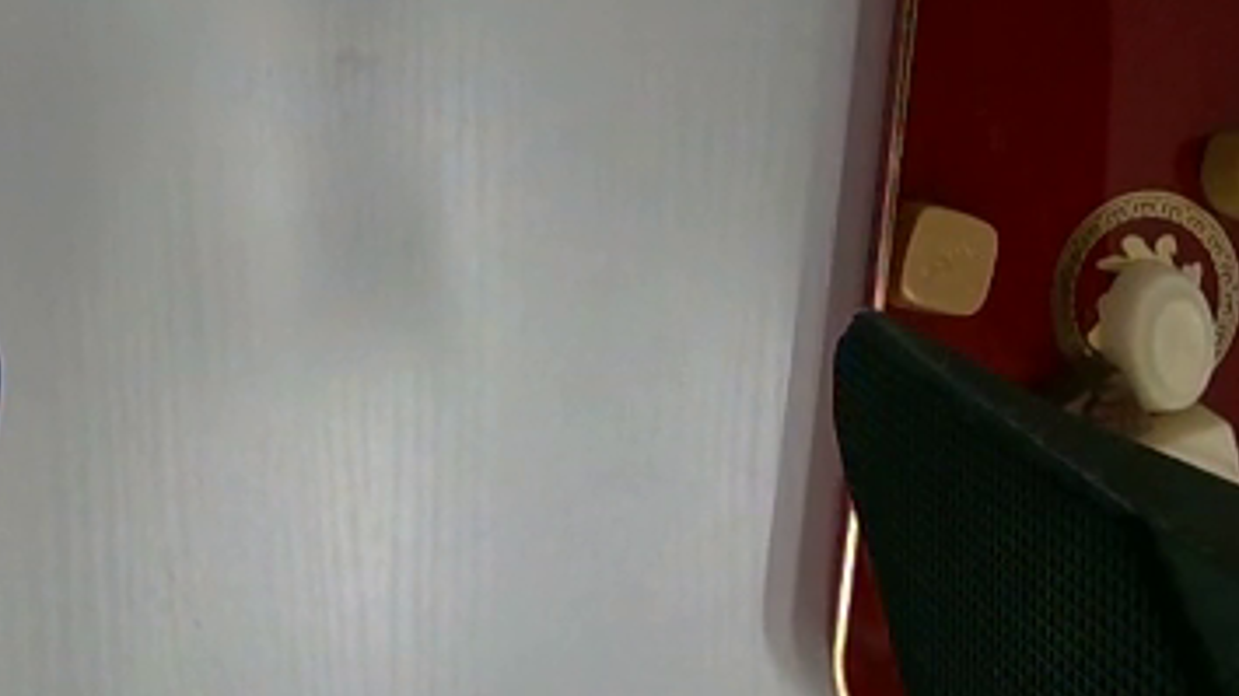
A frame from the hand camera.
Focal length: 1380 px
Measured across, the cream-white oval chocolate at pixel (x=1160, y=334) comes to 29 mm.
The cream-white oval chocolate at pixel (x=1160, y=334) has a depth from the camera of 341 mm.
